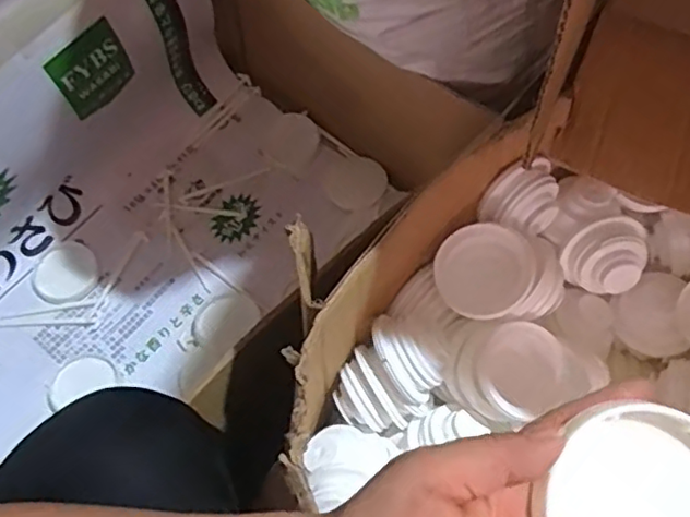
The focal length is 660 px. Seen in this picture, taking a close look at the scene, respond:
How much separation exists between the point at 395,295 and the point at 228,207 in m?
0.378

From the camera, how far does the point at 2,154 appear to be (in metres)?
0.681

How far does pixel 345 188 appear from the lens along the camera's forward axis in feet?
2.860

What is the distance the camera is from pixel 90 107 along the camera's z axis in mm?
740

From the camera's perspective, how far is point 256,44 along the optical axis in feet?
2.854

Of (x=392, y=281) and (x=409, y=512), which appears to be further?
(x=392, y=281)

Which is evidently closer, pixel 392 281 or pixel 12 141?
pixel 392 281

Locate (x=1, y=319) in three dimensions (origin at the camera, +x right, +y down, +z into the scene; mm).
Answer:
(-408, 72, 786)

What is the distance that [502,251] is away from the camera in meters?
0.502

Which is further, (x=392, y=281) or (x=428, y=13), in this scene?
(x=428, y=13)

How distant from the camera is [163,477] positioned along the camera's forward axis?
394 mm

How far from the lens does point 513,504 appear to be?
25.1cm

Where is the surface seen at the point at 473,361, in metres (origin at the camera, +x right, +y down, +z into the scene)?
(0.099, 0.079, 0.509)

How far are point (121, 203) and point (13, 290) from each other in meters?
0.164

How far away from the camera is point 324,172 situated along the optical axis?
2.840ft

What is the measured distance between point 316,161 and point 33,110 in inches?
13.38

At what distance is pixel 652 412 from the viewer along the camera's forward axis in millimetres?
259

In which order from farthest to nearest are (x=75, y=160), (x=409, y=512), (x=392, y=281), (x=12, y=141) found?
(x=75, y=160) → (x=12, y=141) → (x=392, y=281) → (x=409, y=512)

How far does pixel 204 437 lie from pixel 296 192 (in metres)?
0.488

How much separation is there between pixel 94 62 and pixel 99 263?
0.245 m

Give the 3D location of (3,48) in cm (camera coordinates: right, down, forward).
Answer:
(-32.6, -20.1, 63.3)

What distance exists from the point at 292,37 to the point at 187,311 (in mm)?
384

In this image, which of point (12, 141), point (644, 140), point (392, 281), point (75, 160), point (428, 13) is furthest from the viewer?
point (75, 160)
